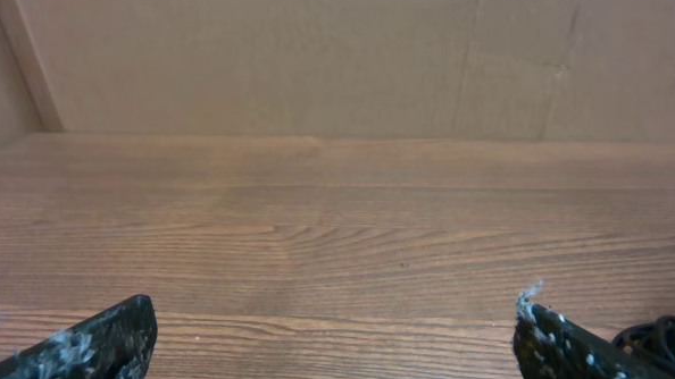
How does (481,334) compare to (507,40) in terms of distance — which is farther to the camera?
(507,40)

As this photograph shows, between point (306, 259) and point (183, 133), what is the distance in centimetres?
39.9

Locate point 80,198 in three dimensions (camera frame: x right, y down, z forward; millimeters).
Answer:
(-323, 11, 462)

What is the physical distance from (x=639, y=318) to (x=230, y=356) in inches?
12.83

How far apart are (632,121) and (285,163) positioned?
1.853 feet

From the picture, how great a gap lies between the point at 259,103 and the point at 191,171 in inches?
6.45

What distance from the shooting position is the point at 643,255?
36.0 centimetres

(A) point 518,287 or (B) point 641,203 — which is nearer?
(A) point 518,287

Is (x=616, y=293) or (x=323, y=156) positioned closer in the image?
(x=616, y=293)

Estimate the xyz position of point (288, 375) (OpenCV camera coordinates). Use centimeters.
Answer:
(-3.5, 13.0, 25.8)

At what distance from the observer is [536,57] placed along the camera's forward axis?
0.549 m

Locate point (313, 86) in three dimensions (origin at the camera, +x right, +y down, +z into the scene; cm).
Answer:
(-3.9, -16.4, 58.8)

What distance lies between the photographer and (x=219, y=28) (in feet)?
1.803

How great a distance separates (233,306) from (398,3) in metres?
0.455

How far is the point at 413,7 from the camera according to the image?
0.522 meters

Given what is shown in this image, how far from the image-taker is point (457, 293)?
0.321 metres

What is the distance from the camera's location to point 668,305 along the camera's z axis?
30.7cm

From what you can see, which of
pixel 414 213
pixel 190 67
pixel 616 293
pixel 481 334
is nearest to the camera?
pixel 481 334

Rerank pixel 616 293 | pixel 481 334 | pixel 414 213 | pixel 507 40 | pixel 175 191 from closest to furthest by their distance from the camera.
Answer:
pixel 481 334 → pixel 616 293 → pixel 414 213 → pixel 175 191 → pixel 507 40

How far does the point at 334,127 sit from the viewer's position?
0.621m

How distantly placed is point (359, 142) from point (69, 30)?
47.7 centimetres

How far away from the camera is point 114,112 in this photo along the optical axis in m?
0.626

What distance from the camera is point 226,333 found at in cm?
28.8
